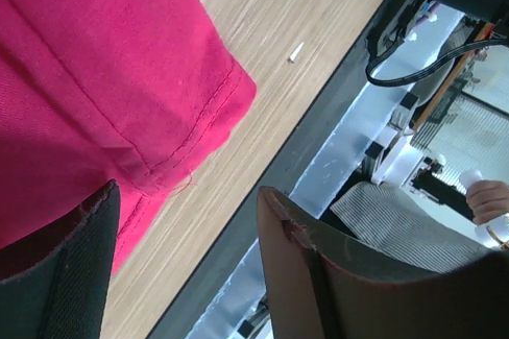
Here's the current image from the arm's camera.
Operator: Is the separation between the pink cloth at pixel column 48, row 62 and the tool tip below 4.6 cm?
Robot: no
